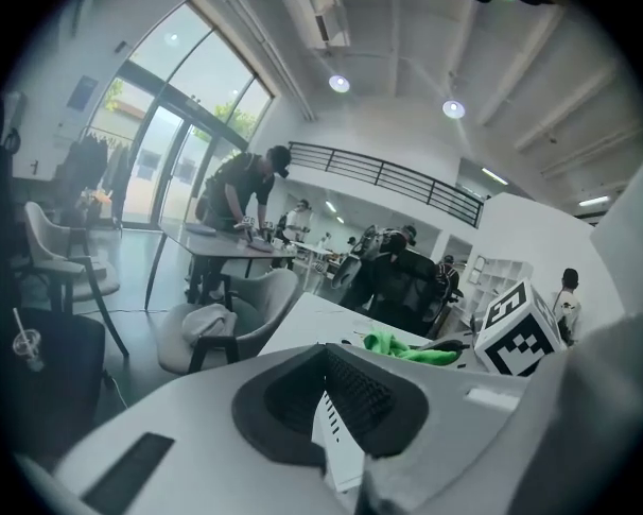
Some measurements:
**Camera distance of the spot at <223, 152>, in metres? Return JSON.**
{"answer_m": 3.119}

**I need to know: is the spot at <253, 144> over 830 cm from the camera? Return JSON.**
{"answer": false}

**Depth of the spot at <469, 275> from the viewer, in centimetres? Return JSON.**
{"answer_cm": 258.3}

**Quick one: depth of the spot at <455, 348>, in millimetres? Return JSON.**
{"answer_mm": 163}

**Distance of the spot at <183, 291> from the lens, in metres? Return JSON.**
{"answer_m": 1.376}

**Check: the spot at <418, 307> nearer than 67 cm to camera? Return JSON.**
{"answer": false}

